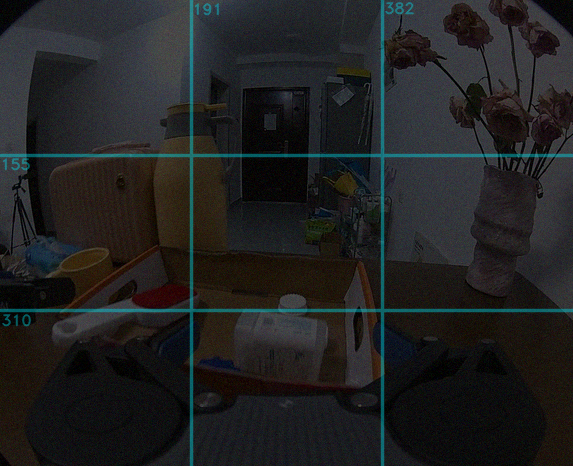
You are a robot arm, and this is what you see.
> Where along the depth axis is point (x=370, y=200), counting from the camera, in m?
1.787
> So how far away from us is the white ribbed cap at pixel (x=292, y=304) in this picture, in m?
0.360
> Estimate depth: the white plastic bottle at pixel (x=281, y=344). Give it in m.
0.229
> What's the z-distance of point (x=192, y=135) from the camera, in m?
0.406
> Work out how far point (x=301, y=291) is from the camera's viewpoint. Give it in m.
0.399
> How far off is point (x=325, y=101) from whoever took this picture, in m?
2.532
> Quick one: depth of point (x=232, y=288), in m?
0.417
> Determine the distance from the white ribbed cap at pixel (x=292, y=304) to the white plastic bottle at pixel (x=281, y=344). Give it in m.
0.132
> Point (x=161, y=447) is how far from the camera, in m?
0.038
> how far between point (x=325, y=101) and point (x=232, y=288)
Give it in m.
2.799
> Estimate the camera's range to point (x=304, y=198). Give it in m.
4.534
